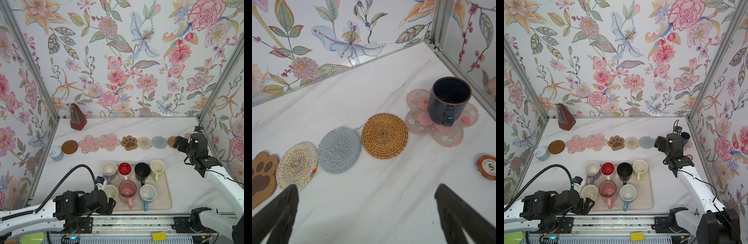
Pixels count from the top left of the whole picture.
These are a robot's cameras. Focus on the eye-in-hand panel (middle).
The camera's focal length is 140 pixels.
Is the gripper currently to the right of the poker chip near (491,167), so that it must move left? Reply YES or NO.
NO
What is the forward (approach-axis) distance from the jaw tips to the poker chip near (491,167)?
0.113 m
